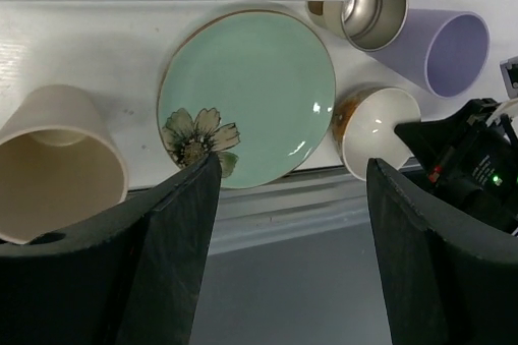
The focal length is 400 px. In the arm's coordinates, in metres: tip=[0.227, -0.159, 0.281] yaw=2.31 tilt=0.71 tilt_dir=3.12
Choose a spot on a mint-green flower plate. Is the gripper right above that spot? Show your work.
Mint-green flower plate: pixel (246, 96)
Spot straight below the gripper: (154, 36)
Error right in the picture ≈ 0.084 m
Error up in the picture ≈ -0.070 m
Picture right, in the arm's axes = (cos(yaw), sin(yaw)) = (cos(2.31), sin(2.31)) = (-0.674, 0.739)
Picture up, in the arm's axes = (-sin(yaw), cos(yaw)) = (-0.739, -0.674)
Move = error right · picture right + error up · picture up = 0.084 · (-0.674, 0.739) + (-0.070) · (-0.739, -0.674) = (-0.005, 0.109) m
Target = tip + move = (0.227, -0.159) + (-0.005, 0.109) = (0.222, -0.050) m
Length of the move = √((-0.005)² + 0.109²) = 0.109 m
Lined up (within 0.02 m)? 0.109 ≥ 0.02, so no
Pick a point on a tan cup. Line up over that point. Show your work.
Tan cup: pixel (55, 167)
Spot straight below the gripper: (154, 36)
Error right in the picture ≈ -0.099 m
Error up in the picture ≈ -0.094 m
Picture right, in the arm's axes = (cos(yaw), sin(yaw)) = (cos(2.31), sin(2.31)) = (-0.674, 0.739)
Picture up, in the arm's axes = (-sin(yaw), cos(yaw)) = (-0.739, -0.674)
Move = error right · picture right + error up · picture up = -0.099 · (-0.674, 0.739) + (-0.094) · (-0.739, -0.674) = (0.136, -0.010) m
Target = tip + move = (0.227, -0.159) + (0.136, -0.010) = (0.363, -0.169) m
Length of the move = √(0.136² + (-0.010)²) = 0.136 m
Already lined up (within 0.02 m)? 0.136 ≥ 0.02, so no
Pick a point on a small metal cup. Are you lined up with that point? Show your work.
Small metal cup: pixel (368, 19)
Spot straight below the gripper: (154, 36)
Error right in the picture ≈ 0.217 m
Error up in the picture ≈ 0.006 m
Picture right, in the arm's axes = (cos(yaw), sin(yaw)) = (cos(2.31), sin(2.31)) = (-0.674, 0.739)
Picture up, in the arm's axes = (-sin(yaw), cos(yaw)) = (-0.739, -0.674)
Move = error right · picture right + error up · picture up = 0.217 · (-0.674, 0.739) + 0.006 · (-0.739, -0.674) = (-0.151, 0.156) m
Target = tip + move = (0.227, -0.159) + (-0.151, 0.156) = (0.076, -0.003) m
Length of the move = √((-0.151)² + 0.156²) = 0.217 m
Lined up (within 0.02 m)? 0.217 ≥ 0.02, so no
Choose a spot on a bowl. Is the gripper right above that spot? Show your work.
Bowl: pixel (366, 118)
Spot straight below the gripper: (154, 36)
Error right in the picture ≈ 0.249 m
Error up in the picture ≈ -0.128 m
Picture right, in the arm's axes = (cos(yaw), sin(yaw)) = (cos(2.31), sin(2.31)) = (-0.674, 0.739)
Picture up, in the arm's axes = (-sin(yaw), cos(yaw)) = (-0.739, -0.674)
Move = error right · picture right + error up · picture up = 0.249 · (-0.674, 0.739) + (-0.128) · (-0.739, -0.674) = (-0.073, 0.270) m
Target = tip + move = (0.227, -0.159) + (-0.073, 0.270) = (0.154, 0.111) m
Length of the move = √((-0.073)² + 0.270²) = 0.280 m
Lined up (within 0.02 m)? 0.280 ≥ 0.02, so no
